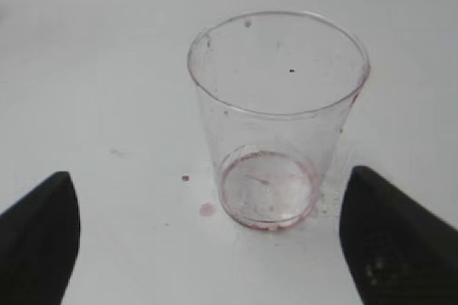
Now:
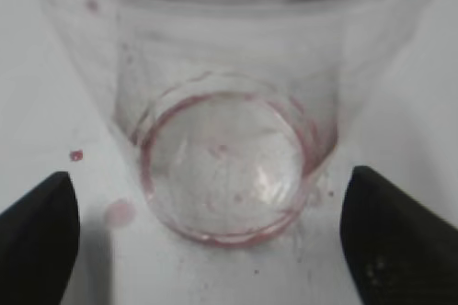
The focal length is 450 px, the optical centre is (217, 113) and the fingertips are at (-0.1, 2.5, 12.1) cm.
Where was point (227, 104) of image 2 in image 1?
[268, 158]
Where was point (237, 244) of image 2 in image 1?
[269, 230]
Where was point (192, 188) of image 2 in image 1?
[247, 200]
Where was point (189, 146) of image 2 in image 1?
[247, 178]
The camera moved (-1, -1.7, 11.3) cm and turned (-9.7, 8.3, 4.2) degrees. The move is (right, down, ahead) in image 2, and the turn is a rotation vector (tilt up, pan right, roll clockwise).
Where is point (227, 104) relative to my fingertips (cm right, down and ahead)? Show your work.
Match in image 1: (268, 158)
Lens distortion: small, but the point shifts too little to triangulate reliably
Depth ~ 15.1 cm
Right of the camera = (x - centre x) * depth / focal length = (227 - 217) * 15.1 / 450 = 0.3 cm
Down from the camera = (y - centre y) * depth / focal length = (104 - 113) * 15.1 / 450 = -0.3 cm
Offset = (right, down, depth) - fingertips = (0.3, -0.3, 15.1) - (-0.1, 2.5, 12.1) = (0.4, -2.8, 3.0) cm
Between the fingers? no
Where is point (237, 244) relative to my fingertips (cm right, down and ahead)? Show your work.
Match in image 1: (269, 230)
Lens distortion: small
With the camera's turn undone = (269, 230) rotated by (9.7, -8.3, -4.2) degrees = (208, 149)
Parallax in y = 149 - 244 = -95 px
Pixels from centre = 149 - 113 = 36 px
Depth = (focal length * move down - pixels from centre * move ahead) / parallax = (450 * (-1.7) - 36 * 11.3) / (-95) = (-765 - 406.8) / (-95) = -1171.8 / (-95) = 12.3 cm
Right of the camera = (x - centre x) * depth / focal length = (237 - 217) * 12.3 / 450 = 0.5 cm
Down from the camera = (y - centre y) * depth / focal length = (244 - 113) * 12.3 / 450 = 3.6 cm
Offset = (right, down, depth) - fingertips = (0.5, 3.6, 12.3) - (-0.1, 2.5, 12.1) = (0.6, 1.1, 0.2) cm
Between the fingers? maybe
